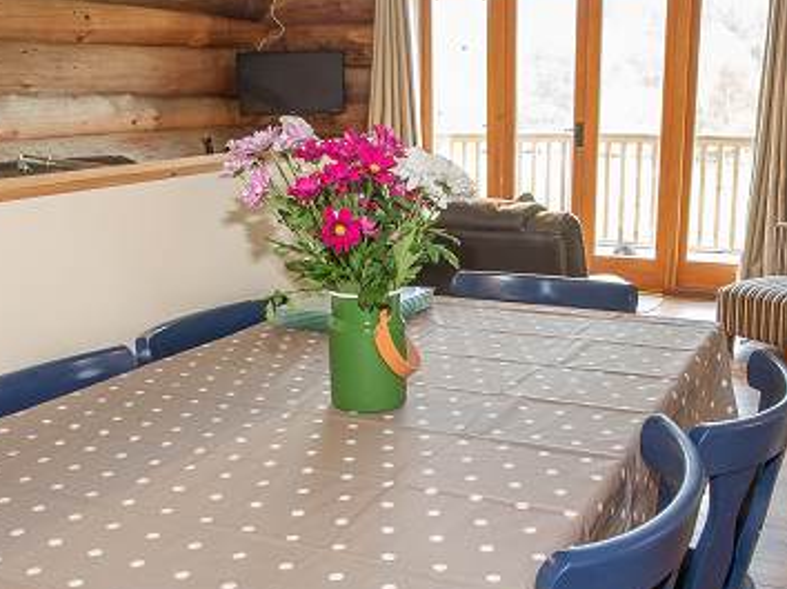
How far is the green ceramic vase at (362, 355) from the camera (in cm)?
159.1
